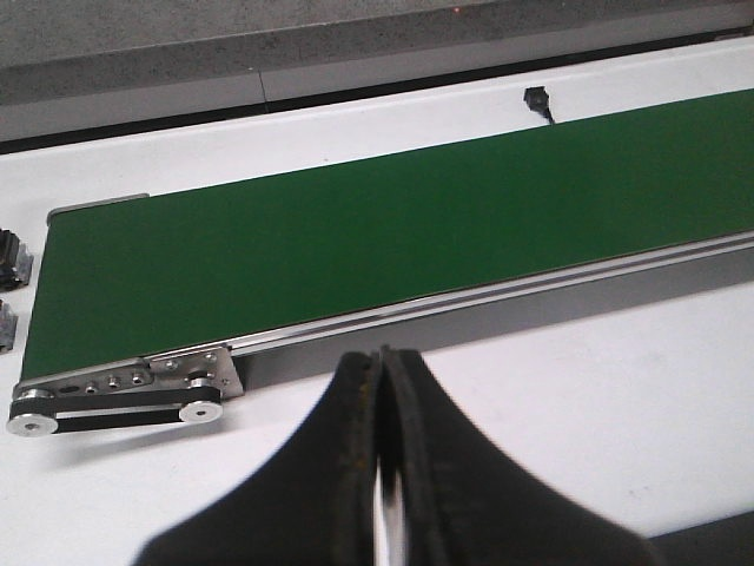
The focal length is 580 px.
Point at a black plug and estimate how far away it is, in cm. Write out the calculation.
Position in the image: (538, 103)
Edges: (533, 87), (540, 118)
Size in pixels = sqrt((540 - 533)^2 + (118 - 87)^2) = 32 px
Actual size: about 3.6 cm
Depth = focal length * actual size / size in pixels = 580 * 3.6 / 32 = 65.2 cm
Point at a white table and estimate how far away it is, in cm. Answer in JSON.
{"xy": [589, 402], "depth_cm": 41.3}
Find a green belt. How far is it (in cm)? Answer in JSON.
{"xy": [389, 236], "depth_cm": 42.9}
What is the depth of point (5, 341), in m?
0.450
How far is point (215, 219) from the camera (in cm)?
44.6
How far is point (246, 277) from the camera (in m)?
0.408
